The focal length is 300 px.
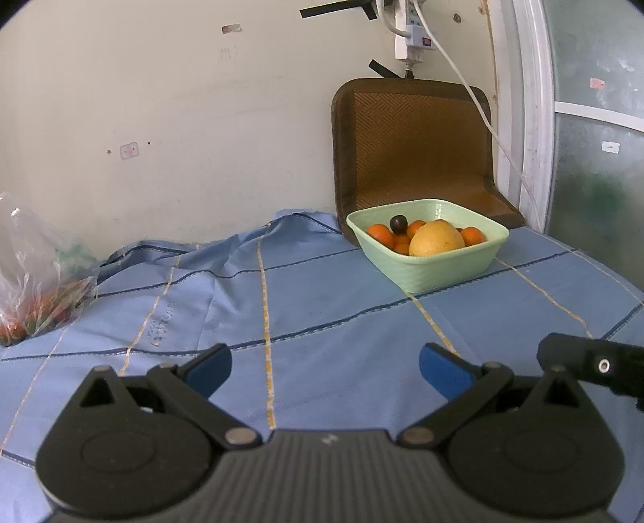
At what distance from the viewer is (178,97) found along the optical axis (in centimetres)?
37.4

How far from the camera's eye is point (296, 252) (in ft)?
1.538

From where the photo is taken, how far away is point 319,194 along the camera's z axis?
52.4 cm

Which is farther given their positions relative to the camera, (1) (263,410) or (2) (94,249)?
(2) (94,249)

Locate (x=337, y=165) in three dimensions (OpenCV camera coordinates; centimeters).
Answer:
(1.5, -19.1, 49.4)

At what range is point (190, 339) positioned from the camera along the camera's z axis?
28.5cm

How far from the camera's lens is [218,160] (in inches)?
17.54

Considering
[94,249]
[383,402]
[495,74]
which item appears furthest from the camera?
[495,74]

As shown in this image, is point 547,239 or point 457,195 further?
point 457,195

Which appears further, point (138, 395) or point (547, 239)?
point (547, 239)

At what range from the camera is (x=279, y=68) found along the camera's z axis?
400mm

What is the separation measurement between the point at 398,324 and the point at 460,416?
0.713ft

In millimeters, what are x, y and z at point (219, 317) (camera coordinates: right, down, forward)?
(-122, 45, 316)

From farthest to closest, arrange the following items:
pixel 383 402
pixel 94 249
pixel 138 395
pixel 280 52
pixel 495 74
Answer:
pixel 495 74 → pixel 94 249 → pixel 280 52 → pixel 383 402 → pixel 138 395

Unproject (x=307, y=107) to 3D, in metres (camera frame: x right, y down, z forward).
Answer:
(-0.035, -0.283, 0.445)

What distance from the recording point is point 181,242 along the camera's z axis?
1.605 ft

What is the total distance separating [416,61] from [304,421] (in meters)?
0.575

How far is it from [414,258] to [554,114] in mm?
493

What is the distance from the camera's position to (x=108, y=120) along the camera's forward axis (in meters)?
0.347

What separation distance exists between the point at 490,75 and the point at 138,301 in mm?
815

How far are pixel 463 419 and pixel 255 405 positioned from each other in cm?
18.2

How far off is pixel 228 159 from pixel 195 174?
0.062 m

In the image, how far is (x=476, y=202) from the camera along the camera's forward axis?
0.554m
